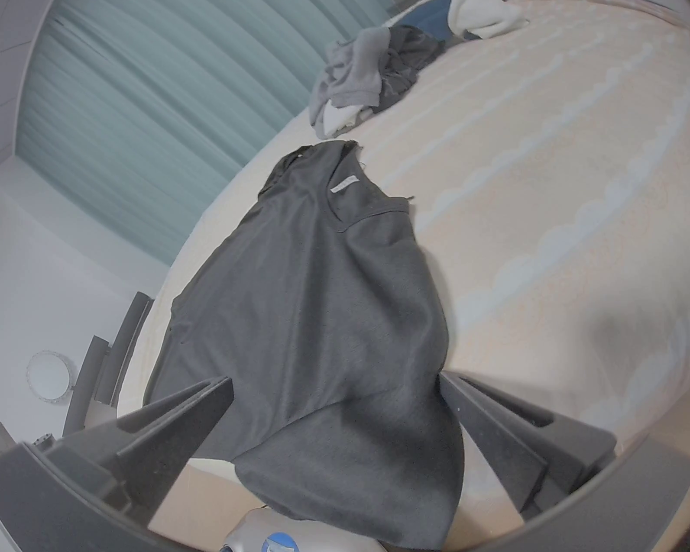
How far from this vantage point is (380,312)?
0.428ft

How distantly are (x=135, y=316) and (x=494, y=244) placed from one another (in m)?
2.741

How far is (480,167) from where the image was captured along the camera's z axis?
0.470ft

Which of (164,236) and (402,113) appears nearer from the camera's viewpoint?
(402,113)

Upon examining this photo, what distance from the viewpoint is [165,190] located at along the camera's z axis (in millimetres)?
1556

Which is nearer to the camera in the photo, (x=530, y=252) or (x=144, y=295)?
(x=530, y=252)

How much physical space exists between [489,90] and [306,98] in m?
1.514

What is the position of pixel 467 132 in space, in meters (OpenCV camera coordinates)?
(0.115, -0.130, 0.170)

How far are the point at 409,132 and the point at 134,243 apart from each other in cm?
300.0

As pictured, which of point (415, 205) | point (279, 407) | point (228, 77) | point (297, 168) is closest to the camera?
point (279, 407)

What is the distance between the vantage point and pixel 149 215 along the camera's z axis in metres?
1.700

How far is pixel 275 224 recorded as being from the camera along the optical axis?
0.301m

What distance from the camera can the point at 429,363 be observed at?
3.92 inches

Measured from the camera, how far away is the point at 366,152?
26.9 centimetres

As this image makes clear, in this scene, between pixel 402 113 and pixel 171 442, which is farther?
pixel 402 113

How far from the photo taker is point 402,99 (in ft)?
0.973

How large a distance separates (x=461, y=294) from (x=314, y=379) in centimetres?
10.2

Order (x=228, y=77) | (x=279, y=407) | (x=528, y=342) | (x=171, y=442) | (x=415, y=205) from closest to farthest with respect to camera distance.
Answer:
(x=171, y=442) < (x=528, y=342) < (x=279, y=407) < (x=415, y=205) < (x=228, y=77)

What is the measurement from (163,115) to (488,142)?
2.038 metres

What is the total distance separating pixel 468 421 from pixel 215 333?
0.295 meters

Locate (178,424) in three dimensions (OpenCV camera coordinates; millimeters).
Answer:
(-51, 47, 51)

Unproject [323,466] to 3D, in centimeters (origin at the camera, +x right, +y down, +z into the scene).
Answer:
(-0.9, 10.0, 9.7)

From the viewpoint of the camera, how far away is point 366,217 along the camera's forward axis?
7.21 inches
